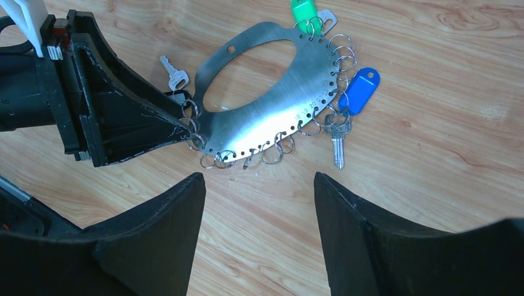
Which direction in the picture, right or left, would the blue tag @ (366, 80) travel if it were pushed directly toward the gripper?
A) right
B) left

B

Suppose the planner flips the frame vertically. Which side, left or right, holds the blue tag @ (366, 80)?
A) left
B) right

B

